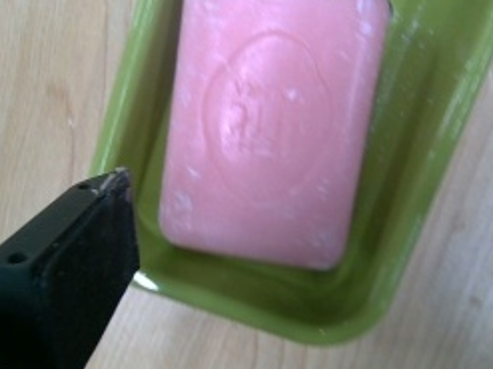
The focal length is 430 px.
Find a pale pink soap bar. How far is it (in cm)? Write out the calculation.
Location: (286, 24)
Endpoints: (173, 97), (366, 129)
Apparent span = sqrt((366 - 173)^2 + (129 - 97)^2) = 196 px
Physical span ≈ 4.9 cm
Distance = focal length * physical span / apparent span = 430 * 4.9 / 196 = 10.8 cm
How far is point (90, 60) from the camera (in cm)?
15.0
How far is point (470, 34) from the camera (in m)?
0.112
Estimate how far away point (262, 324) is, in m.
0.121
